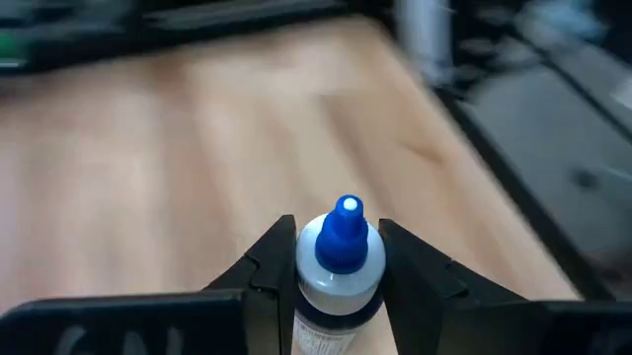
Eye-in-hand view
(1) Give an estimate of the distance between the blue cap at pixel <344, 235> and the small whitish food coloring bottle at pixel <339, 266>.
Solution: It comes to 1.1 cm.
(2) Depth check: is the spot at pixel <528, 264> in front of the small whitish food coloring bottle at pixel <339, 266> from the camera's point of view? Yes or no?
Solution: no
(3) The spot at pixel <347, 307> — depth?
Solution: It's about 9.0 cm away.
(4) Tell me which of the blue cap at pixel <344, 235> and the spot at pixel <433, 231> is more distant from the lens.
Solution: The more distant is the spot at pixel <433, 231>.
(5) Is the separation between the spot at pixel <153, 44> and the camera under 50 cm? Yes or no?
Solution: yes
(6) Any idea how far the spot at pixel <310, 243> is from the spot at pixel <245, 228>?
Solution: 12.0 cm or so.
